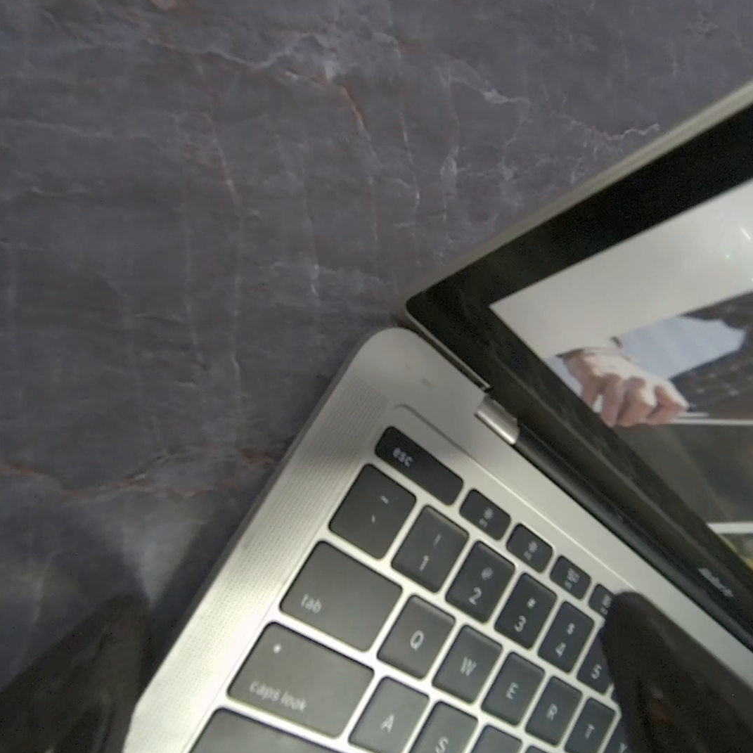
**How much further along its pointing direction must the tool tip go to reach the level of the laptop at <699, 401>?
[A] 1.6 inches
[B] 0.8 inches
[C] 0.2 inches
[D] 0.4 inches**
B

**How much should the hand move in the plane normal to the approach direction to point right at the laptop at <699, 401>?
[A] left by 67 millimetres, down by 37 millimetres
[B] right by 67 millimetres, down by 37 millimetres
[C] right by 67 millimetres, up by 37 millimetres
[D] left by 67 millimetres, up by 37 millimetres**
C

